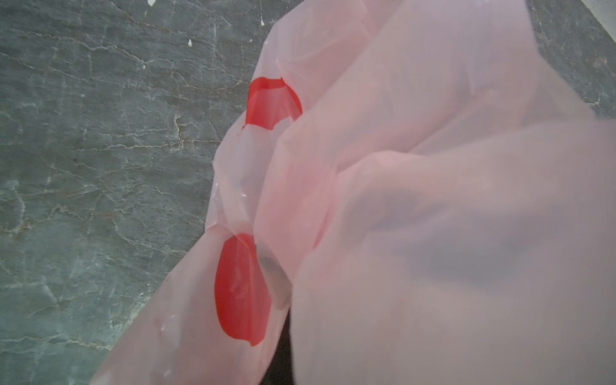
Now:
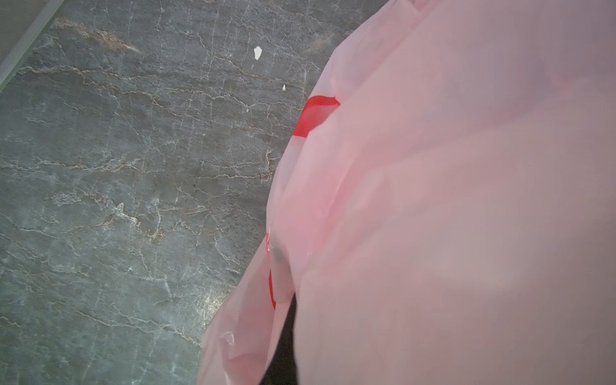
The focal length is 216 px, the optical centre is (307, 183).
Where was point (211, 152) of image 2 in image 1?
[97, 117]
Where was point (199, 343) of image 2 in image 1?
[106, 345]
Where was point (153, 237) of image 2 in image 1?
[15, 231]
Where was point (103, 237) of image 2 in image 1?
out of view
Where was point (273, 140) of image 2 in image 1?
[182, 103]
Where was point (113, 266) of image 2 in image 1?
out of view
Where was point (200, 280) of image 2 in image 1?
[98, 274]
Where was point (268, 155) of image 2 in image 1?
[176, 120]
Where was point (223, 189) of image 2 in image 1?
[119, 162]
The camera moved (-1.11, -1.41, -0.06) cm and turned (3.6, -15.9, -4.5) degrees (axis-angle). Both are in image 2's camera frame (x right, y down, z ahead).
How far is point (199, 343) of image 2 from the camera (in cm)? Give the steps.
In image 1: (106, 345)
Lens distortion: small, but non-square pixels can throw off triangulation
Estimated depth: about 14.8 cm
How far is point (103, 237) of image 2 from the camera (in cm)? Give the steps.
In image 1: out of view, so can't triangulate
Estimated depth: about 15.4 cm
